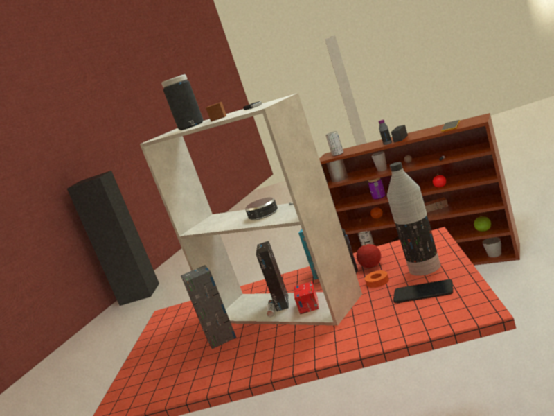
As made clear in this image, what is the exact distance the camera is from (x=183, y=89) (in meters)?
1.413

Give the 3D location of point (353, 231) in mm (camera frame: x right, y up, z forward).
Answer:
(420, -131, 2960)

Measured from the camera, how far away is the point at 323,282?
1336 millimetres

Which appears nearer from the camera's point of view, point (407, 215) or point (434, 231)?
point (407, 215)

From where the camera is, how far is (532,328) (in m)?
2.116

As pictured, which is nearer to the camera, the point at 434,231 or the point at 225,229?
the point at 225,229

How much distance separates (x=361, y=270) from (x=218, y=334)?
1.556 ft

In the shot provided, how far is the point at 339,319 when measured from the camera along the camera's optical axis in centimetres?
137.7

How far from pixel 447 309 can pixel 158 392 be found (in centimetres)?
73.5

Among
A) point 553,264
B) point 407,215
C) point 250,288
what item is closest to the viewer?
point 407,215

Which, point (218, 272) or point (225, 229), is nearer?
point (225, 229)

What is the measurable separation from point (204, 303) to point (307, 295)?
27.6cm

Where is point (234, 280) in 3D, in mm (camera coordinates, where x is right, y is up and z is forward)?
(-135, -230, 1717)

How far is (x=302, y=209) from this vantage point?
1.302 meters

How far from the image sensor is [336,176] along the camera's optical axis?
9.576 ft

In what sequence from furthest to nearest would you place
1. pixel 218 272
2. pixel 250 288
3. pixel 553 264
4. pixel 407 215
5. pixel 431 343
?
1. pixel 553 264
2. pixel 250 288
3. pixel 218 272
4. pixel 407 215
5. pixel 431 343

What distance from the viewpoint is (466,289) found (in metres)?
1.327

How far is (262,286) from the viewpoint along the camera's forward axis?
1776 millimetres

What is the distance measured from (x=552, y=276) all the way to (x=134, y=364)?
6.151 feet

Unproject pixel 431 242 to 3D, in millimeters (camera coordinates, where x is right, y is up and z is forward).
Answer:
(416, -93, 1456)

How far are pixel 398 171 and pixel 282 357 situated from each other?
0.563 meters

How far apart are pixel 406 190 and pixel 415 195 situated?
28mm

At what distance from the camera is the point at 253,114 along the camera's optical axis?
1.248 metres
